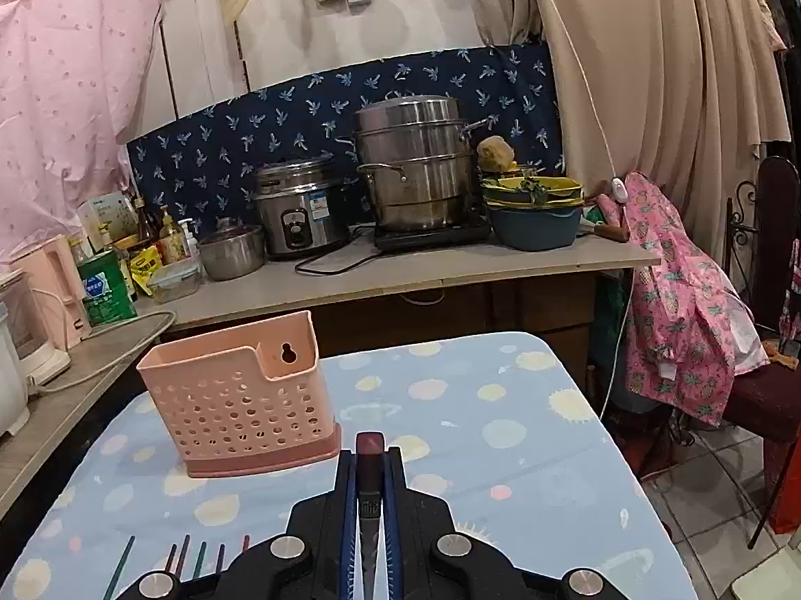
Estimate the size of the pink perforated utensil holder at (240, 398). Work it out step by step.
Real size ≈ 16.0 cm
Opposite edges: (222, 330), (257, 473)
Size in pixels = √((257 - 222)² + (473 - 330)²) = 147 px
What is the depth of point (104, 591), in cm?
30.7
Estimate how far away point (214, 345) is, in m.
0.441
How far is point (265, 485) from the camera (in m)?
0.419
